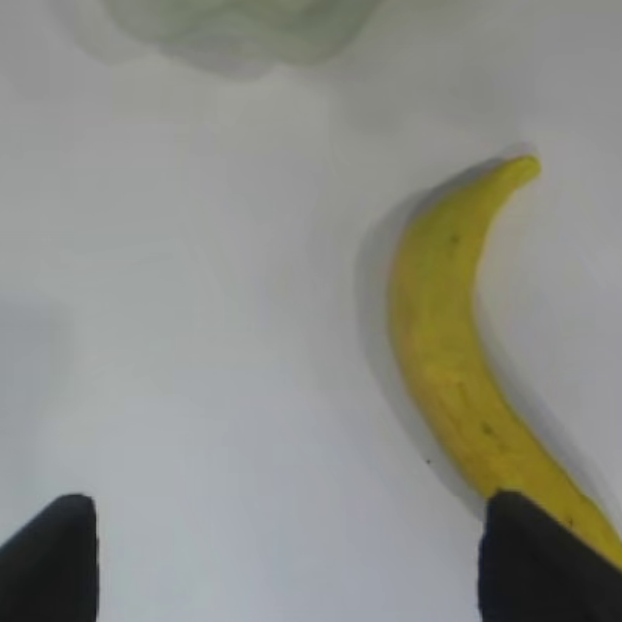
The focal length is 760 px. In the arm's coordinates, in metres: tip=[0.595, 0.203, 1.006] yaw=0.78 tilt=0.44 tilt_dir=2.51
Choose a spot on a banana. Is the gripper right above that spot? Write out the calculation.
Banana: at (459, 357)
Going straight down, the gripper lands at: (318, 449)
Error right in the image ≈ 0.058 m
Error up in the image ≈ 0.041 m
Image right, in the arm's axes = (cos(yaw), sin(yaw)) = (cos(0.78), sin(0.78)) = (0.711, 0.703)
Image up, in the arm's axes = (-sin(yaw), cos(yaw)) = (-0.703, 0.711)
Move = error right · image right + error up · image up = 0.058 · (0.711, 0.703) + 0.041 · (-0.703, 0.711) = (0.012, 0.070) m
New position = tip + move = (0.595, 0.203) + (0.012, 0.070) = (0.607, 0.273) m
Distance to move = √(0.012² + 0.070²) = 0.071 m
Lined up (within 0.02 m)? 0.071 ≥ 0.02, so no
